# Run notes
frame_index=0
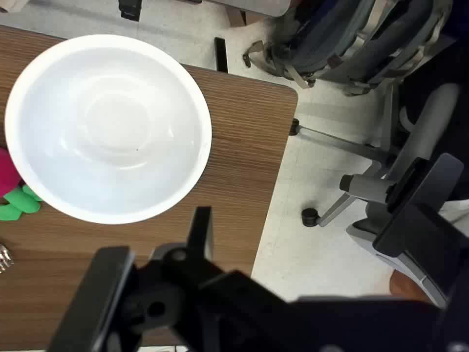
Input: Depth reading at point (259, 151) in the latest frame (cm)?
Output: 50.0cm
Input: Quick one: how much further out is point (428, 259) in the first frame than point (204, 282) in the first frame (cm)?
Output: 4.4cm
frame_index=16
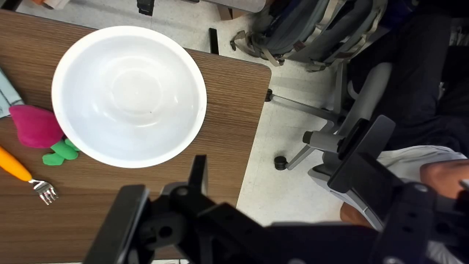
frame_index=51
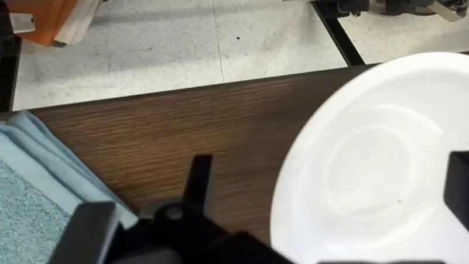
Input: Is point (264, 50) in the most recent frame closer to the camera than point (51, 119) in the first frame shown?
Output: no
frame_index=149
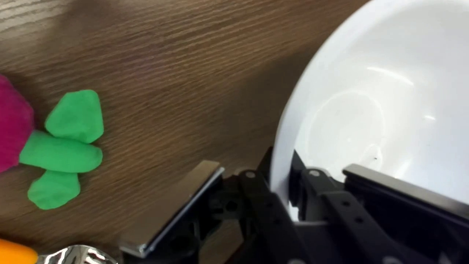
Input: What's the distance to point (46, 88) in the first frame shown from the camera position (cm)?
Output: 37.6cm
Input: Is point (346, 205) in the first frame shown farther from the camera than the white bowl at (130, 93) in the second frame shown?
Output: yes
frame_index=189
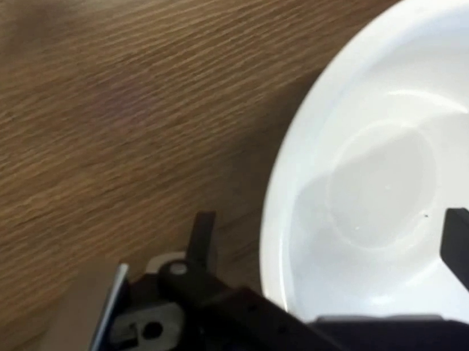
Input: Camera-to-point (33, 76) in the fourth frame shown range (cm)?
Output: 16.4cm
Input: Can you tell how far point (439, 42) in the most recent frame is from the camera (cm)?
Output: 18.4cm
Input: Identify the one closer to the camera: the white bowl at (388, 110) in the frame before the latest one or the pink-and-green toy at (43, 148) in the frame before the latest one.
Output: the pink-and-green toy
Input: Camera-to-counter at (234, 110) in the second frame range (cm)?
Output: 49.6cm
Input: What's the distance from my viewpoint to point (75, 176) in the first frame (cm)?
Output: 42.9cm
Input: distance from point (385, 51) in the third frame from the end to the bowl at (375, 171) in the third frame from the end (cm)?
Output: 80.2cm
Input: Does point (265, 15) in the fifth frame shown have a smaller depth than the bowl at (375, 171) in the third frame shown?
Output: yes
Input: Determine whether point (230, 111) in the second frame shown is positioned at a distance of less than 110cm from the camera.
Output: yes
